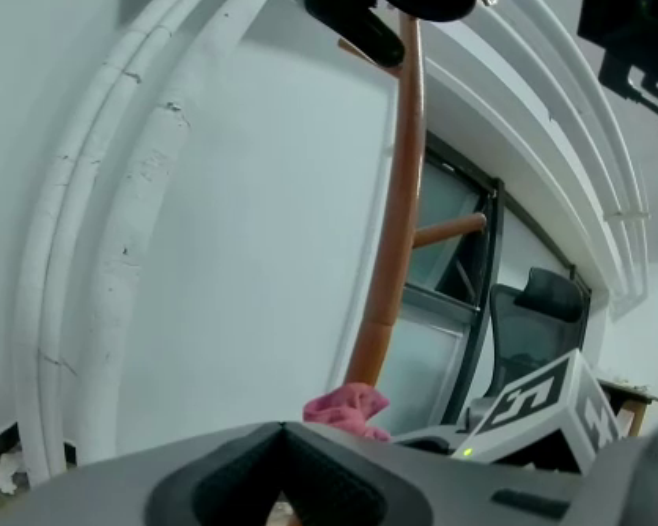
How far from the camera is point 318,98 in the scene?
2.249 feet

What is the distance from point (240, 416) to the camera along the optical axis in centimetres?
50.9

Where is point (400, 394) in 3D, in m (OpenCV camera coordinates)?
(0.394, 0.656, 1.111)

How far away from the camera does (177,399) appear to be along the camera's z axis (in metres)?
0.450

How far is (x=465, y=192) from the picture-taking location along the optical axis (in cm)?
138.7

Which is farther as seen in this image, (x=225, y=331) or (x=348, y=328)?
(x=348, y=328)

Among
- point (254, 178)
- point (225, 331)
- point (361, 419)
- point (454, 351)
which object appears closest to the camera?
point (361, 419)

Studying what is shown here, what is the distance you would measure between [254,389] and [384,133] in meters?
0.867

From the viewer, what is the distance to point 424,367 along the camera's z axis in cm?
117.9

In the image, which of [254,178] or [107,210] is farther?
[254,178]

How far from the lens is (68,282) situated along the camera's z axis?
24.7 centimetres

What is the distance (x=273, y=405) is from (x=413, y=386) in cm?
88.9

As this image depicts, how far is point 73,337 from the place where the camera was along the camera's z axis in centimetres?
23.1

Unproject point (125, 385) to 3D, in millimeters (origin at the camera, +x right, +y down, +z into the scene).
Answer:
(-501, 292, 400)

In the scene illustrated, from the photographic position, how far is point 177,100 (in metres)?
0.329

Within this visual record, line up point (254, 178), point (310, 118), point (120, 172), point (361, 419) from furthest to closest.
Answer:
point (310, 118)
point (254, 178)
point (120, 172)
point (361, 419)

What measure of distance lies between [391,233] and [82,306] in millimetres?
439

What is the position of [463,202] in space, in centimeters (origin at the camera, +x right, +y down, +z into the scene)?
(79.9, -37.3, 139.0)

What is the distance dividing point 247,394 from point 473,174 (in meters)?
1.532

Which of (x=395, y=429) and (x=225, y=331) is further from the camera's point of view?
(x=395, y=429)

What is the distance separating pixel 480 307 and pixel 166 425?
1.530m

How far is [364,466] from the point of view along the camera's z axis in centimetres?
6.0

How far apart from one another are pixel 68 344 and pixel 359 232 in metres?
0.712
